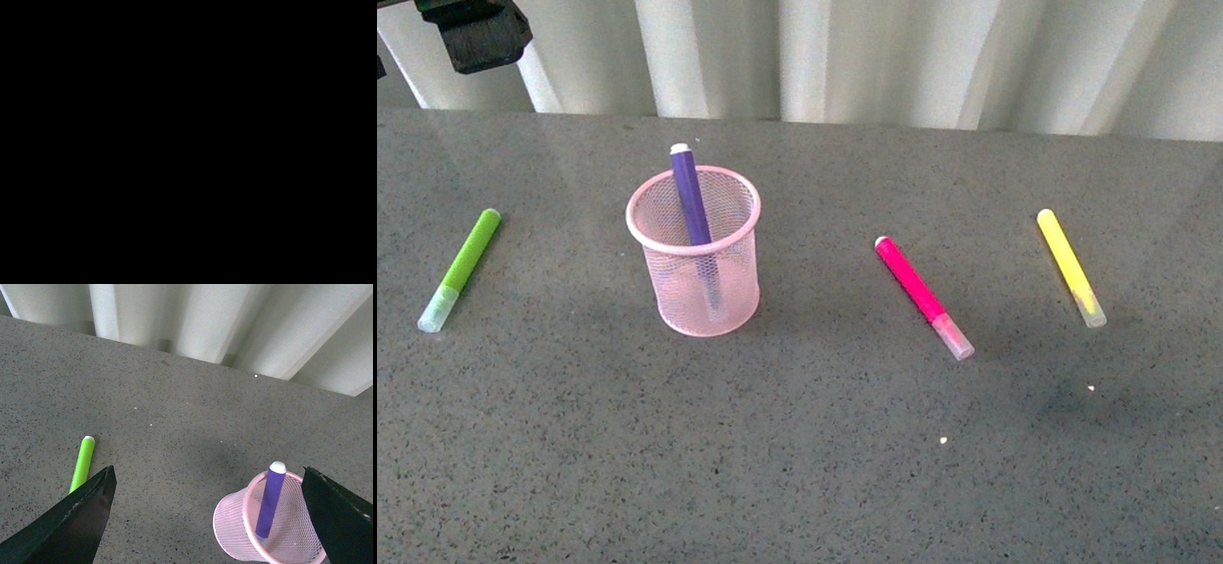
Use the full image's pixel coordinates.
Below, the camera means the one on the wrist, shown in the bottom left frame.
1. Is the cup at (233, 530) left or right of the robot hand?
right
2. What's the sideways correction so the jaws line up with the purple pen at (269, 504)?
right: 7.2cm
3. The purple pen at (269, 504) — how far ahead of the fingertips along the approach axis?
8.1cm
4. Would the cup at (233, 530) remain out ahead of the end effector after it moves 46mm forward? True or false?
true
